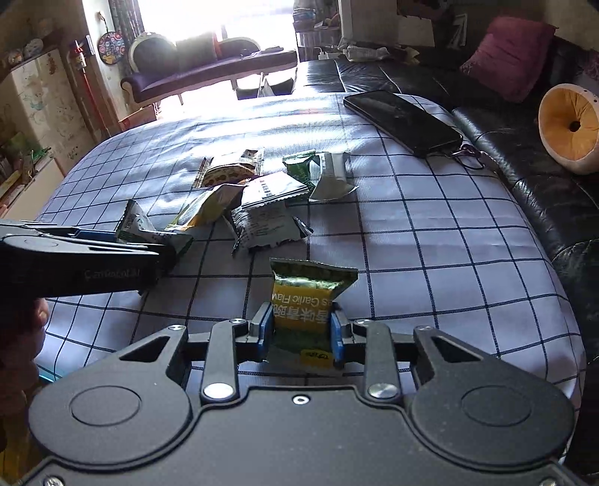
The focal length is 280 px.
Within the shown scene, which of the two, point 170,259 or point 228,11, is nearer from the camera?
point 170,259

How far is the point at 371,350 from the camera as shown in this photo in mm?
75

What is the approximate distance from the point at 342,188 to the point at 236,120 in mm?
231

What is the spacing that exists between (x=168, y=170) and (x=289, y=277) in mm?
249

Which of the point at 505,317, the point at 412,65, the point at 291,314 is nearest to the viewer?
the point at 291,314

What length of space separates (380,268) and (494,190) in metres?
0.16

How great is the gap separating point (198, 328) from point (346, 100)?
0.34 m

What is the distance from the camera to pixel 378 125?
30.4 cm

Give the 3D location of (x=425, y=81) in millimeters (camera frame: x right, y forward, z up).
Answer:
(623, 1139, 823)

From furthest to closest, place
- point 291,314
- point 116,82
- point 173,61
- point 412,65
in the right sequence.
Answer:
point 173,61 → point 116,82 → point 412,65 → point 291,314

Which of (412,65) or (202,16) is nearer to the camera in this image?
(412,65)

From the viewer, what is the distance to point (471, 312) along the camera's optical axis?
0.15 m

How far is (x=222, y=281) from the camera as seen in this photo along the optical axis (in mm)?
192

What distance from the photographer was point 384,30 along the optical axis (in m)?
1.52

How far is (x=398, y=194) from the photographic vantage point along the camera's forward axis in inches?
9.15

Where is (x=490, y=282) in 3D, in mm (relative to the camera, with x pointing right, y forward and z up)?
(135, 166, -28)

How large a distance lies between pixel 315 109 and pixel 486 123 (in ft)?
2.83

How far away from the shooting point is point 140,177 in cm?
30.6

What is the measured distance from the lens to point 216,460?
3.6 centimetres

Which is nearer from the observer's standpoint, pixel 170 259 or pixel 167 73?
pixel 170 259

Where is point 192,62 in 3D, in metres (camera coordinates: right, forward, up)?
(-1.051, 2.127, 1.744)

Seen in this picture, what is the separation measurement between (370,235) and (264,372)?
12.3 cm

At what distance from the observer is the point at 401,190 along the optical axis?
0.770 ft
